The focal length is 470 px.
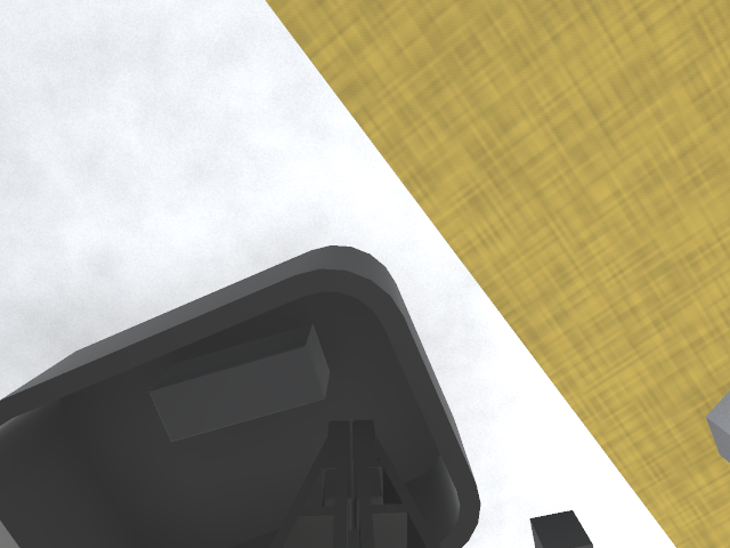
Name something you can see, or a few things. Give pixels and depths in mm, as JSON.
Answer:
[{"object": "tray", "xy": [244, 472], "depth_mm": 221}]

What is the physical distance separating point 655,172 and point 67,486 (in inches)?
11.04

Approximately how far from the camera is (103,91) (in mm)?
185

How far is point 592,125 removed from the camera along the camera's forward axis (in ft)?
0.614

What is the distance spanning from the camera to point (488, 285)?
0.665ft

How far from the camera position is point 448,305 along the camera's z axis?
204 mm

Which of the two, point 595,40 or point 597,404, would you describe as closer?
point 595,40

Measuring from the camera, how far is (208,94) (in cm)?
18.5

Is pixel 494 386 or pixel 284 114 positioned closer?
pixel 284 114

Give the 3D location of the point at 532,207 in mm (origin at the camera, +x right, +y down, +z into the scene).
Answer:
(69, -28, 195)

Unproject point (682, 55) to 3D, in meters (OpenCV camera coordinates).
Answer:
(0.123, -0.084, 0.181)

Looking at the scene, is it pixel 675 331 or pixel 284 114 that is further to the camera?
pixel 675 331

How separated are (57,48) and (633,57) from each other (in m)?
0.223

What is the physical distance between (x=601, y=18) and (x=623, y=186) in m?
0.065

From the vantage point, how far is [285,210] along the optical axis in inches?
7.68

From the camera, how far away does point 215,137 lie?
0.188 meters

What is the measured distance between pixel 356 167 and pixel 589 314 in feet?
0.393

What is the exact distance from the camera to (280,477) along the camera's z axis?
22.1 centimetres
